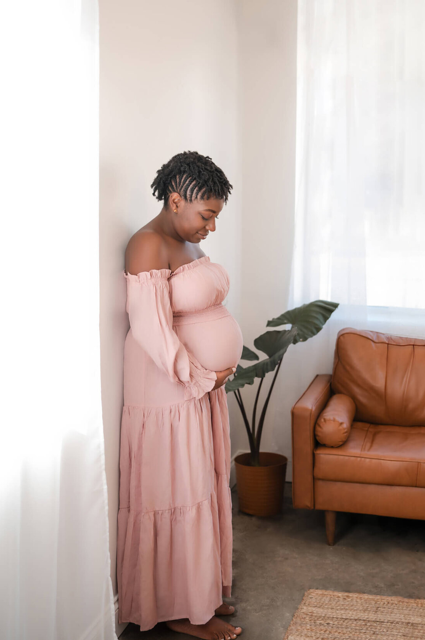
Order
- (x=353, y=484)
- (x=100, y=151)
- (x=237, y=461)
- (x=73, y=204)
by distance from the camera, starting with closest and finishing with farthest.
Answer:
(x=73, y=204) → (x=100, y=151) → (x=353, y=484) → (x=237, y=461)

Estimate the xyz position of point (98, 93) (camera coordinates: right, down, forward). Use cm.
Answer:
(-29, -57, 146)

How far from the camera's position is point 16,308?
117 cm

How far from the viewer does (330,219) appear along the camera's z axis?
10.0 feet

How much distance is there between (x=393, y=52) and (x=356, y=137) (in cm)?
44

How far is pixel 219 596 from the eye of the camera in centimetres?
189

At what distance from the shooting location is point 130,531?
5.97 ft

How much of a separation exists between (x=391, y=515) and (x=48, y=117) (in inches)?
78.0

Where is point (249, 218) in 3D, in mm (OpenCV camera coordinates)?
(213, -580, 3300)

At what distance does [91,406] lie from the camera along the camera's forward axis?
1476 mm

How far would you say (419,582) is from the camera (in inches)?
85.5

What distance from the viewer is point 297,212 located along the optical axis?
311 centimetres

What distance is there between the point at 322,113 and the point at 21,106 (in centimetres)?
222

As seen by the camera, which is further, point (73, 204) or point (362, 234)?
point (362, 234)

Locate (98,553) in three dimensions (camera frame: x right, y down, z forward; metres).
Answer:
(-0.30, 0.62, 1.52)

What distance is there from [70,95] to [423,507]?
78.6 inches

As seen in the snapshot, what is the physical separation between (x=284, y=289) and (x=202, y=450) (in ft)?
5.24

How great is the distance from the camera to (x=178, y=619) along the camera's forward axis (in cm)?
192

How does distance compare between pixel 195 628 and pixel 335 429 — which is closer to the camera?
pixel 195 628

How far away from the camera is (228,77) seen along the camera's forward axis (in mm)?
3001

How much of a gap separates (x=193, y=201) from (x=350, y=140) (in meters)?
1.55

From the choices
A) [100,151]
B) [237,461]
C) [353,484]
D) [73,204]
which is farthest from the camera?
[237,461]

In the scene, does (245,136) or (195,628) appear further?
(245,136)
